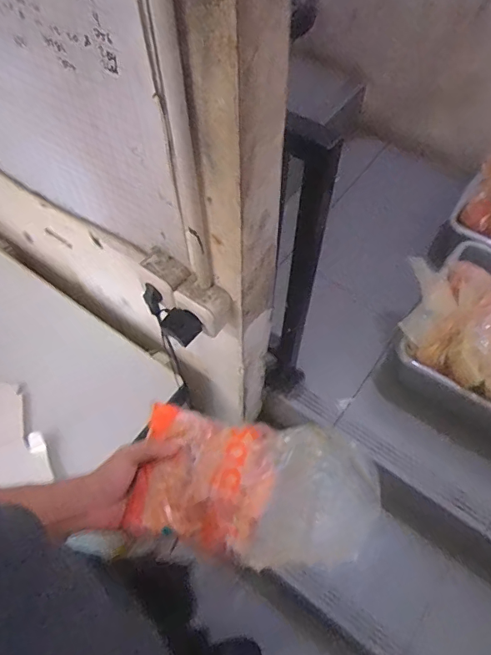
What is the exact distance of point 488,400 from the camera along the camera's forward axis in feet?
3.330

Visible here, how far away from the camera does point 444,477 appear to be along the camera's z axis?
3.733 feet

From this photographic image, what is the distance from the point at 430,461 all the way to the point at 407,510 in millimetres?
133

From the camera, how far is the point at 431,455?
116.3 centimetres

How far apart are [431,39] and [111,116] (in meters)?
1.274

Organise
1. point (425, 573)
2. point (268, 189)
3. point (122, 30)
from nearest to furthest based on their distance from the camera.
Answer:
point (122, 30) < point (268, 189) < point (425, 573)

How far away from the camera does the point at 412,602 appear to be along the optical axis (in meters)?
1.131

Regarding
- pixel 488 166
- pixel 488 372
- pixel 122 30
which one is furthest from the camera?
pixel 488 166

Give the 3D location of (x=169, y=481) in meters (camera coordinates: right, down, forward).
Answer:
(-0.087, 0.177, 0.541)

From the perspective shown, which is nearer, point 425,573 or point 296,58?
point 425,573

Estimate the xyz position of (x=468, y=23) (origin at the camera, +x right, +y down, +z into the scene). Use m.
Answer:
(0.641, -0.874, 1.359)

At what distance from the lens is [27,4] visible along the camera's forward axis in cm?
51.7

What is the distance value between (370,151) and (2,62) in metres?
1.307

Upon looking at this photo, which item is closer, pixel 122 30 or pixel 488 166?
pixel 122 30

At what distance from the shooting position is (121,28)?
0.460 metres

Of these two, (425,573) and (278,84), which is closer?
(278,84)

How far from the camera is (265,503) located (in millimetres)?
534

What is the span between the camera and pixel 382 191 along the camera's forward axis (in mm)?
1685

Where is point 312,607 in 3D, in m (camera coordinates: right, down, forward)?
(0.170, 0.714, 1.205)

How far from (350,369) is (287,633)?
700 millimetres

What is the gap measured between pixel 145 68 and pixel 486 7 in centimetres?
130.3

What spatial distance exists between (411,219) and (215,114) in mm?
1384

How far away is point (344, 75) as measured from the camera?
5.146 ft
